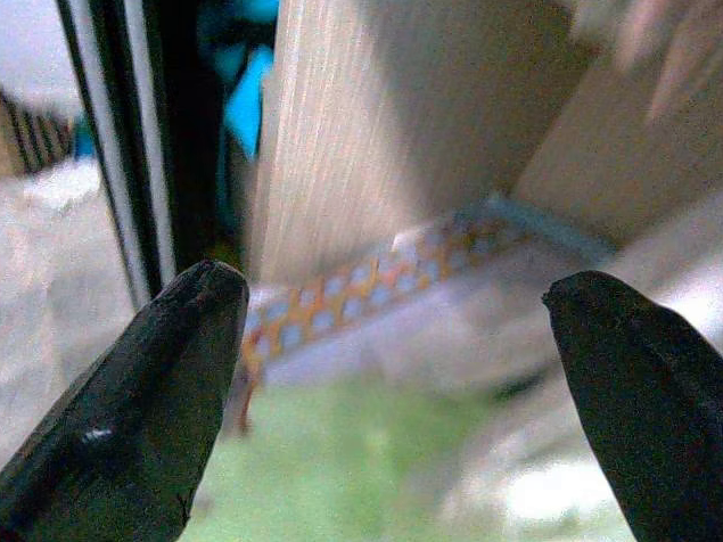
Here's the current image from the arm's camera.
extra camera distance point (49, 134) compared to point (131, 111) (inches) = 27
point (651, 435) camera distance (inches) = 3
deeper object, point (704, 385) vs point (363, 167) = point (363, 167)
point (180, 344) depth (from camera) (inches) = 3
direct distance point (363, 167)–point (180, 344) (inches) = 18
